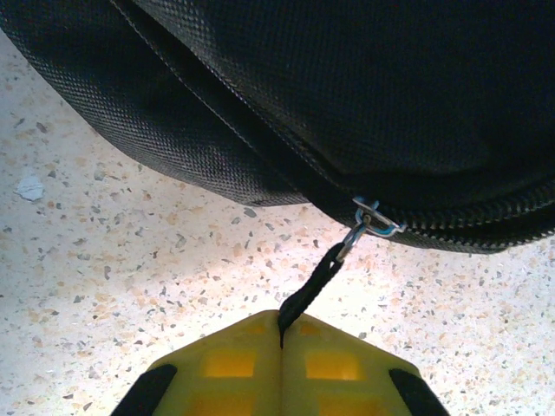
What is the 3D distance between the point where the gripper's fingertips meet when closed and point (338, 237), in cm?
5.4

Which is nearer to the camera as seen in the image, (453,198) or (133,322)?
(453,198)

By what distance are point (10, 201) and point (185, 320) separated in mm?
71

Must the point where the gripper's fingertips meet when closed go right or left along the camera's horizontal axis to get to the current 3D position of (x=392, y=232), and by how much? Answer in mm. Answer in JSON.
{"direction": "right", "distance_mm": 25}

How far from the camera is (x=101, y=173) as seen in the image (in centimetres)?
11.3

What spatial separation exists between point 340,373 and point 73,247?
0.096 meters

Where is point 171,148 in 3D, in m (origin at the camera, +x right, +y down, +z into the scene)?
(-0.032, -0.018, 0.103)

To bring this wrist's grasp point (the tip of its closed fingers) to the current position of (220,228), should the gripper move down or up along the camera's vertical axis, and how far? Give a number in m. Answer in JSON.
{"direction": "up", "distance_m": 0.027}

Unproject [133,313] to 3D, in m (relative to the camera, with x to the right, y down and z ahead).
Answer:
(-0.053, 0.039, 0.122)

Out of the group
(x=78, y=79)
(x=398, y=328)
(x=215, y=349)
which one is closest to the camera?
(x=215, y=349)

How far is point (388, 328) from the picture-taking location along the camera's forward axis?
148 mm

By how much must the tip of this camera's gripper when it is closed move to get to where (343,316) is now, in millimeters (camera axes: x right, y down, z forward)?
(27, 12, 49)

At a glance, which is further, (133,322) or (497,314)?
(497,314)

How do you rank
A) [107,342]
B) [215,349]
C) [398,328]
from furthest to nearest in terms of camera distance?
1. [398,328]
2. [107,342]
3. [215,349]

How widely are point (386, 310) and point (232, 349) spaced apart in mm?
97

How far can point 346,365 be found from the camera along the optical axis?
0.227ft

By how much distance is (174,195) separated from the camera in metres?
0.119

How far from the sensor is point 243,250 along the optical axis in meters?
0.128

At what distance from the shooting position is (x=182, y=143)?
10.2cm

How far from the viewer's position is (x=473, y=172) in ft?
0.248

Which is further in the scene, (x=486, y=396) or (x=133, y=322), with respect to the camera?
(x=486, y=396)

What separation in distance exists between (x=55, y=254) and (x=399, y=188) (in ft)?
0.365

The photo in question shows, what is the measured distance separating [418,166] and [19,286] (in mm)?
129

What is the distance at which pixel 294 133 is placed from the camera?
81mm

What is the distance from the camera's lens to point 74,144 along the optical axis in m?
0.109

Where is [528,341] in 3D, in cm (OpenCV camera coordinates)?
(12.7, 6.7, 16.9)

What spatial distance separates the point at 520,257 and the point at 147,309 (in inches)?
6.62
